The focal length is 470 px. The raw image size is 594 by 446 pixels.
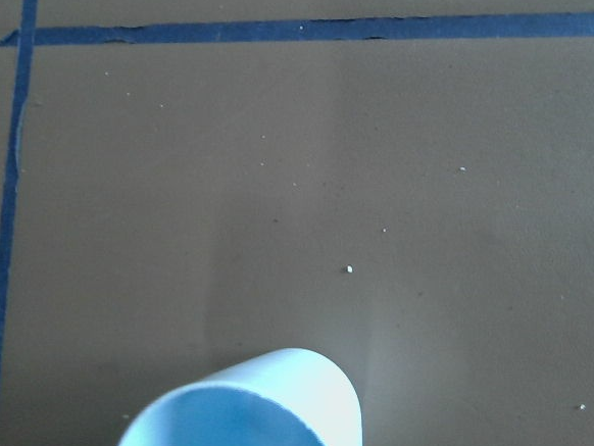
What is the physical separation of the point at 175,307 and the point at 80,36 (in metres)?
0.152

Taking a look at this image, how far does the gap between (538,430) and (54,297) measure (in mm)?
239

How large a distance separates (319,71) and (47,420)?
0.227 m

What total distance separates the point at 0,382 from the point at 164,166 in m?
0.150

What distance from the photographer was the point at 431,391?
204mm

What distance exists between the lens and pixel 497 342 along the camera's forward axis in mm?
198

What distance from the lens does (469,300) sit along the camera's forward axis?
201 millimetres

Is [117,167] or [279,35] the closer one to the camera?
[279,35]

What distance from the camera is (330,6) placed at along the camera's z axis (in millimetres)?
217

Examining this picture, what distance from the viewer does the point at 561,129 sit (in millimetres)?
192

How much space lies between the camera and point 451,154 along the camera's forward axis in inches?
7.99

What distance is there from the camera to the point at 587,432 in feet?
0.620

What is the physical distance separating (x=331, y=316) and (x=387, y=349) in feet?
0.093

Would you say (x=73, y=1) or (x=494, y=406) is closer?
(x=494, y=406)

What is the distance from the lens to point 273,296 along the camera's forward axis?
222 mm

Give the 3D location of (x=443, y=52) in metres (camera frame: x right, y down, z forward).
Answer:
(0.064, -0.075, 0.204)

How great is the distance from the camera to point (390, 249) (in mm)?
209

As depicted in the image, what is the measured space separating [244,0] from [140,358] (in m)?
0.184

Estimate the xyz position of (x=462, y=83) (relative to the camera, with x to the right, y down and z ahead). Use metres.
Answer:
(0.072, -0.061, 0.202)

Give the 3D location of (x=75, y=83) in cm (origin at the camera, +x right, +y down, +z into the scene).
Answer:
(-11.7, -7.4, 25.1)

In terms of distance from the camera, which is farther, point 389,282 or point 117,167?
point 117,167
